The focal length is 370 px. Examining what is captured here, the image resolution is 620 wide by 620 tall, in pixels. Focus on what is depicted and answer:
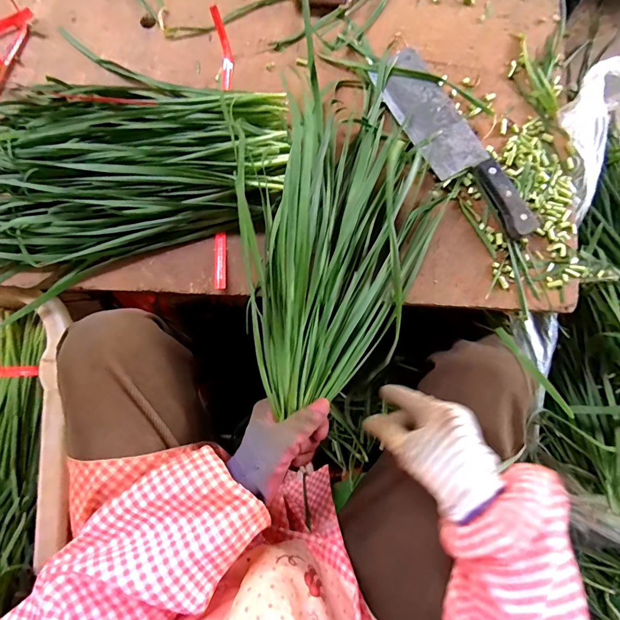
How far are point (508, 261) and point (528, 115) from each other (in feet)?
0.632

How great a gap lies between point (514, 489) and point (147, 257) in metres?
0.431

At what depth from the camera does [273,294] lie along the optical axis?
36.7 cm

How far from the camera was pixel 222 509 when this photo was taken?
32.6cm

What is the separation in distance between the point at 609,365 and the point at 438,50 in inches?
19.05

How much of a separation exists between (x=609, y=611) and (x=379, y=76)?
2.538 ft

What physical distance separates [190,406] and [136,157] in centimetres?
27.7

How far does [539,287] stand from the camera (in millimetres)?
422

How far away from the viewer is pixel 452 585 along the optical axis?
329 millimetres

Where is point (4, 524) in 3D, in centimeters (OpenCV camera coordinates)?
(-33.6, 23.5, 40.4)

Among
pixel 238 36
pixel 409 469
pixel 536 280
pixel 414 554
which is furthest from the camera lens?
pixel 238 36

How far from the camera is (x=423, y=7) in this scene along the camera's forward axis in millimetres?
483

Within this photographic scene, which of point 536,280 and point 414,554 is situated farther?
point 536,280

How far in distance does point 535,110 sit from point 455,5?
0.178m

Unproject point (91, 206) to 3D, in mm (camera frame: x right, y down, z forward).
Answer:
(-242, -114, 407)

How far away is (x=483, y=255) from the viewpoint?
0.428 m

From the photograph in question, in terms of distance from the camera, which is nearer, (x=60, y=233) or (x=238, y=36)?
(x=60, y=233)

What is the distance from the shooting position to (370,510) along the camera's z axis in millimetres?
421

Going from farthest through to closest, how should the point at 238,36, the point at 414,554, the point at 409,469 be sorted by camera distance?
the point at 238,36 → the point at 414,554 → the point at 409,469

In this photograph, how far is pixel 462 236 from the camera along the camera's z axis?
432 millimetres

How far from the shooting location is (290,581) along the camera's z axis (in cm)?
34.3

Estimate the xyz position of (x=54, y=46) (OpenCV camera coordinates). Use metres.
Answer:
(-0.327, -0.338, 0.472)

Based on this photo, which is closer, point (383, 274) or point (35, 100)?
point (383, 274)
